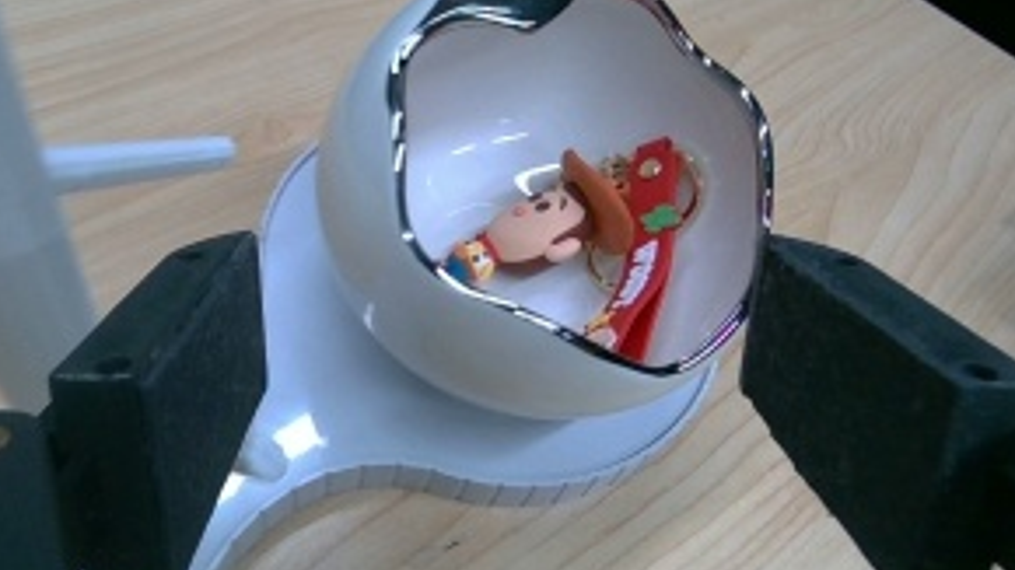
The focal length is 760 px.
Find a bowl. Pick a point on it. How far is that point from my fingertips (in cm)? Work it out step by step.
Where the fingertips would meet: pixel (499, 292), depth ≈ 11.4 cm
Bowl: pixel (540, 110), depth ≈ 26.4 cm
Forward = object depth - fingertip depth = 26.4 - 11.4 = 15.0 cm
Right of the fingertips ≈ 2.7 cm
Down from the fingertips ≈ -5.3 cm
Straight-line distance = √(forward² + right² + down²) = √(15.0² + 2.7² + (-5.3)²) = 16.1 cm
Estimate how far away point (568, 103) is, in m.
0.265
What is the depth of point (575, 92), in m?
0.263
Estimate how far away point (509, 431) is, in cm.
23.4
